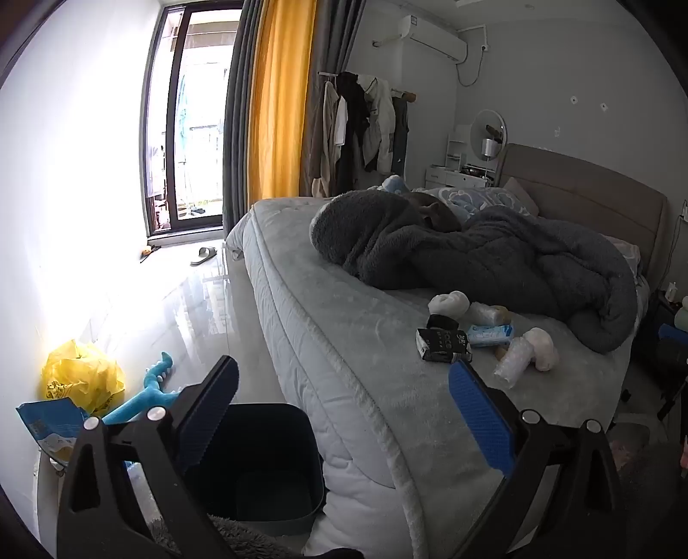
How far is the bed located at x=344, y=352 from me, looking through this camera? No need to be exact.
0.3 m.
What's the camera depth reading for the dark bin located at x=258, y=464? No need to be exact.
0.5 m.
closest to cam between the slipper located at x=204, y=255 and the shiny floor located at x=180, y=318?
The shiny floor.
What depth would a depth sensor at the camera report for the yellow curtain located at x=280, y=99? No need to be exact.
1.6 m.
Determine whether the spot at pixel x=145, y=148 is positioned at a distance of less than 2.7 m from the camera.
Yes.
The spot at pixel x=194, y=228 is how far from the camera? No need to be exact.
2.0 m.
